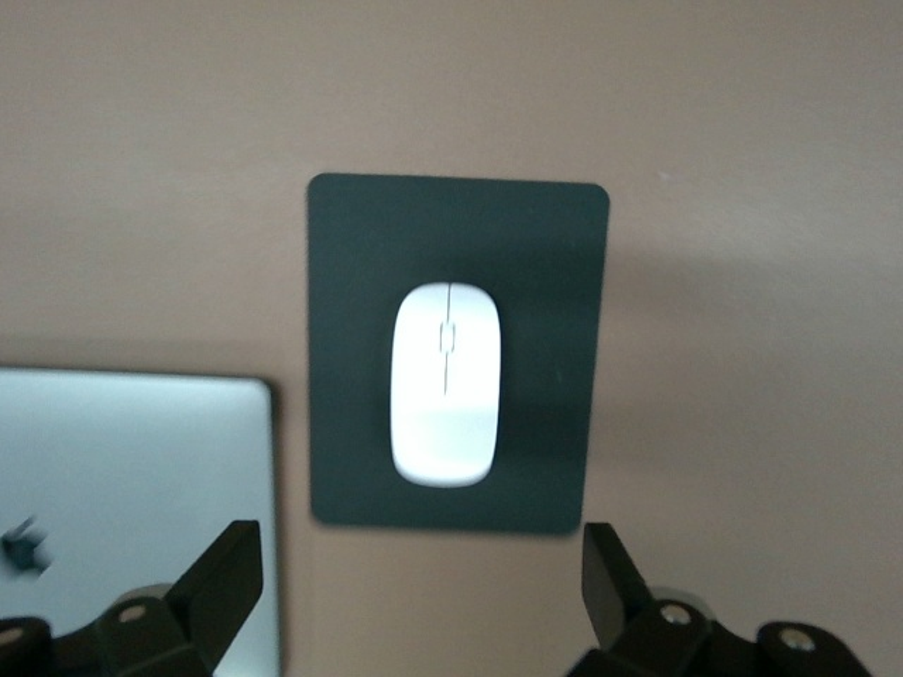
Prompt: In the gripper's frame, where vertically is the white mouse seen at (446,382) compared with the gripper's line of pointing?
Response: 30 millimetres up.

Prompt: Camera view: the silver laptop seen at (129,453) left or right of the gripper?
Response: Left.

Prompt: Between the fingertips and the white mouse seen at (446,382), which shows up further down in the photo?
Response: The fingertips.

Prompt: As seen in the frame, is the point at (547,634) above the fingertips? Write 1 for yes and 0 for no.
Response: 0.

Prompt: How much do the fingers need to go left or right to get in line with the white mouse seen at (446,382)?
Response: 5 millimetres right.

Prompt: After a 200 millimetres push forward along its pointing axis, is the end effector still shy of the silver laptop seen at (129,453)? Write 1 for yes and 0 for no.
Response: 0

